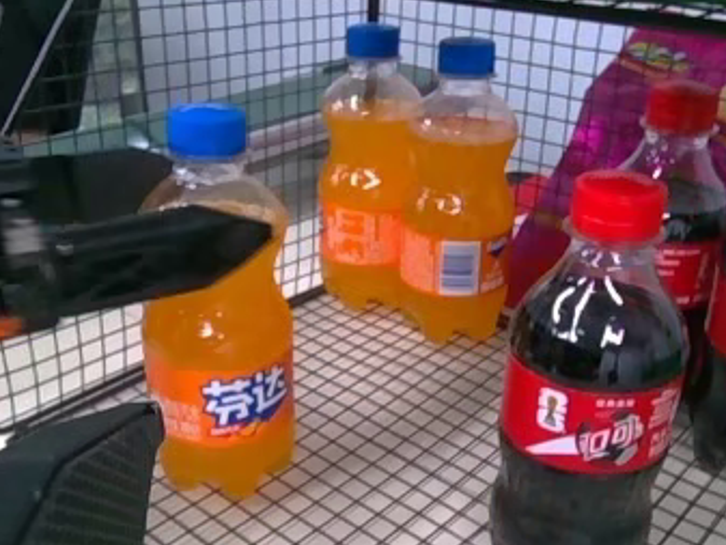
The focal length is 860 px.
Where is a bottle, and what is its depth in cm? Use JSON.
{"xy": [595, 334], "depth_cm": 27.4}
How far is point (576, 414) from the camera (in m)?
0.28
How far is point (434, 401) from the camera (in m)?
0.44
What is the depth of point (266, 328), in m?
0.35
